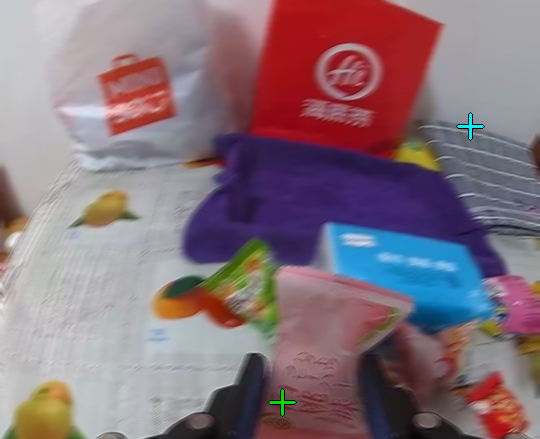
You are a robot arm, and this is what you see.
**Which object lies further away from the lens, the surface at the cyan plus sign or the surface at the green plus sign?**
surface at the cyan plus sign

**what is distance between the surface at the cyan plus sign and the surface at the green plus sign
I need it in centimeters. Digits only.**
67.3

